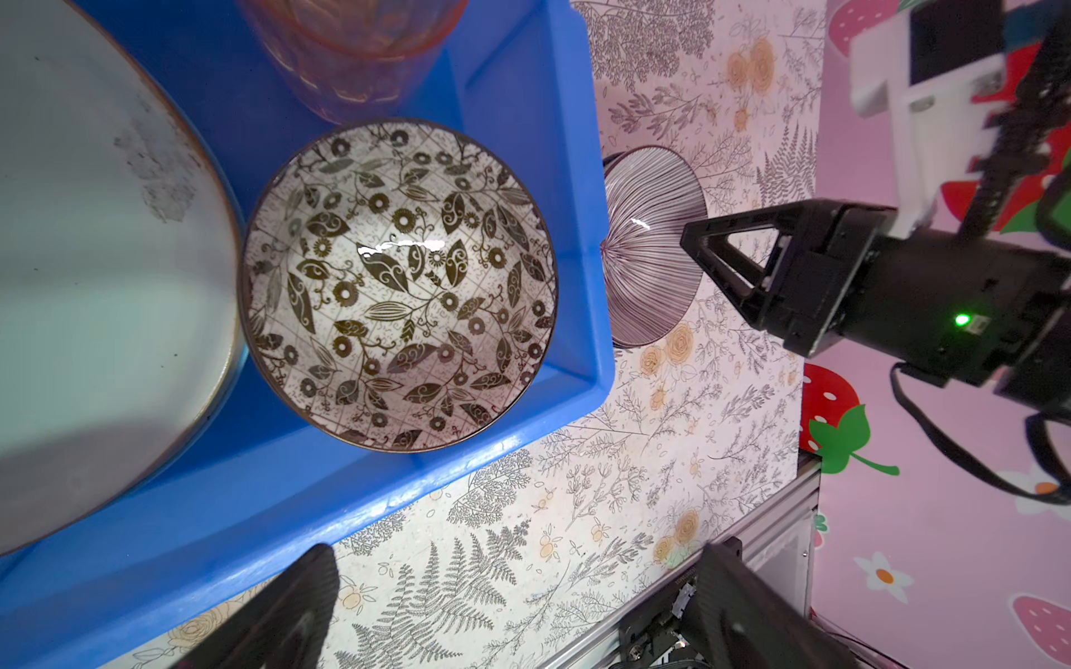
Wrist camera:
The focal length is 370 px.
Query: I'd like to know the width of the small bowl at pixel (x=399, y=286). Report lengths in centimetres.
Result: 11.6 centimeters.
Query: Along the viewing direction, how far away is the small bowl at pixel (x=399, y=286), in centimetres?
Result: 18.7 centimeters.
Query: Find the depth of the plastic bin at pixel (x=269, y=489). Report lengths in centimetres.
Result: 16.3 centimeters.
